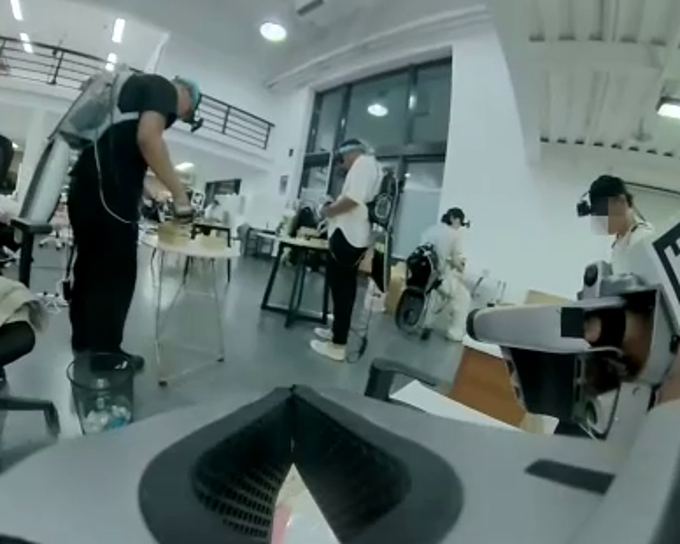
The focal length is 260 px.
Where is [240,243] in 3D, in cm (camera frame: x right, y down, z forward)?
(-250.2, -72.8, 636.7)

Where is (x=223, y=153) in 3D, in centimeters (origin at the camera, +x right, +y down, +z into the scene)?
(-281.5, -294.2, 572.5)

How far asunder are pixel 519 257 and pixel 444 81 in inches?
134.67

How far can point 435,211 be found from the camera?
14.474 ft

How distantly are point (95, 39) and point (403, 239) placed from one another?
7.61 meters

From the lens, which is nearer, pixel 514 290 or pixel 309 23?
pixel 514 290

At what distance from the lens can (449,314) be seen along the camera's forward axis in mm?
3112

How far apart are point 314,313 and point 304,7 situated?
505.9 cm

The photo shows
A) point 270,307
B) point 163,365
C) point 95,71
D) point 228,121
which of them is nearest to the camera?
point 163,365

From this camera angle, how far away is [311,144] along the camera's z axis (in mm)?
6084

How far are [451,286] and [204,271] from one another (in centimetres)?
330.4

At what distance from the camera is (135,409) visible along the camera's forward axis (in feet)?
2.79

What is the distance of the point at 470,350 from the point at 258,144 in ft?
22.70

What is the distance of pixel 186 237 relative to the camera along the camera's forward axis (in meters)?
1.19

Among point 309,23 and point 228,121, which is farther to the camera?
point 228,121

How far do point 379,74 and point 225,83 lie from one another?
3.72 meters

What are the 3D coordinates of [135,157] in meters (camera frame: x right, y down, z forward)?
(-0.851, -0.487, 0.853)

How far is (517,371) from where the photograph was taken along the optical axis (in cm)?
17.8

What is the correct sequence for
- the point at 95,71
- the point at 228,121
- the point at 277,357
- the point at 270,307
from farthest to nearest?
the point at 228,121
the point at 95,71
the point at 270,307
the point at 277,357

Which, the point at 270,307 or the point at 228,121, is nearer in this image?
the point at 270,307

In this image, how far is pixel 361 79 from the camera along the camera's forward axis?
520.6 centimetres

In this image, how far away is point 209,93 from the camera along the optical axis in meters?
5.01

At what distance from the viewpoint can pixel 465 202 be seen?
3775mm
